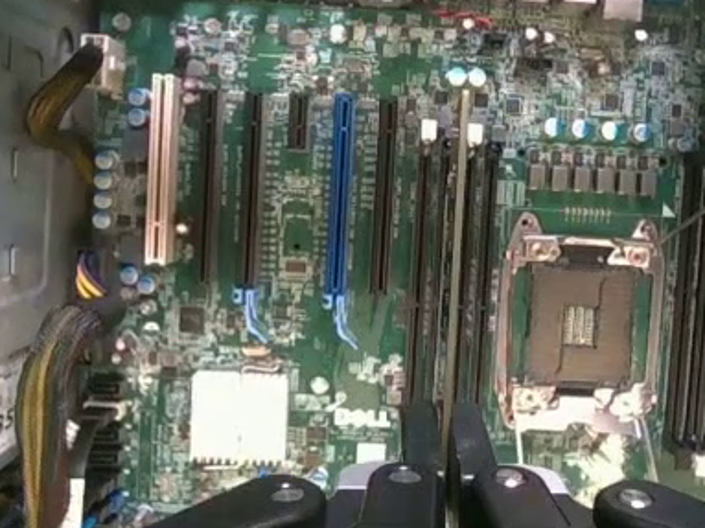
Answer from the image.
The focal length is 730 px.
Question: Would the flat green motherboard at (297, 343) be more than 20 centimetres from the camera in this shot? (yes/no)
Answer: Yes.

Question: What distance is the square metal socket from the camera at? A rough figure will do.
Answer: 34 centimetres.

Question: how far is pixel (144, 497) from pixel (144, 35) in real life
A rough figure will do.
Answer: 21 centimetres.

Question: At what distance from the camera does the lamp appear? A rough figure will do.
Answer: I can't see the lamp here.

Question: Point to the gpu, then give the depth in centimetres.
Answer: I'd need a view that shows the gpu, and this one doesn't.

